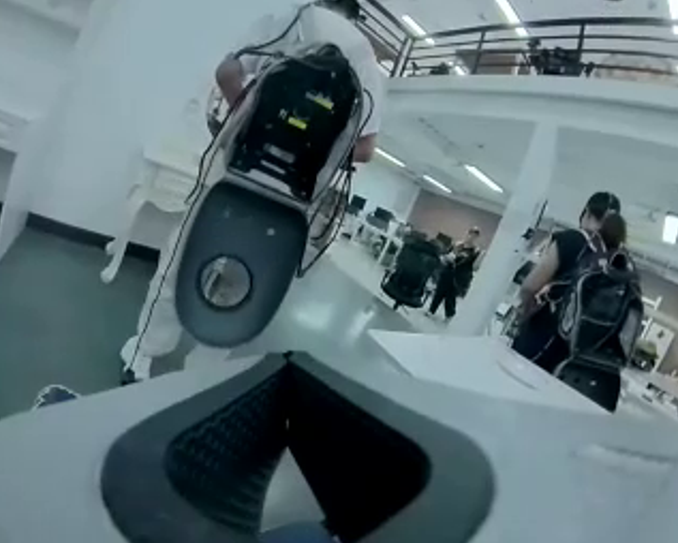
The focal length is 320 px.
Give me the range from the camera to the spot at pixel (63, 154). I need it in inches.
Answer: Approximately 55.9 inches.
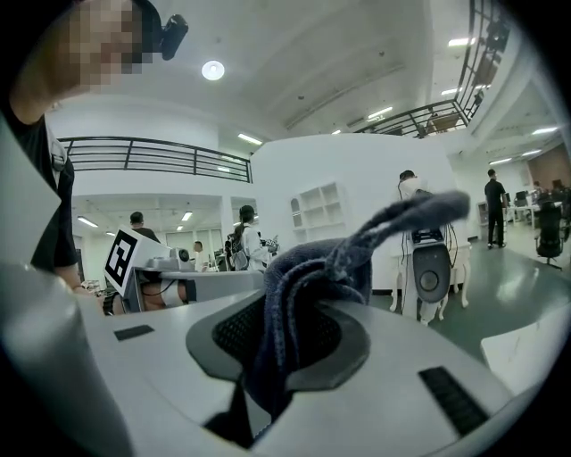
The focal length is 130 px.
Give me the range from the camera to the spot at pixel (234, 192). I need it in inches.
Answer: Approximately 130.9 inches.
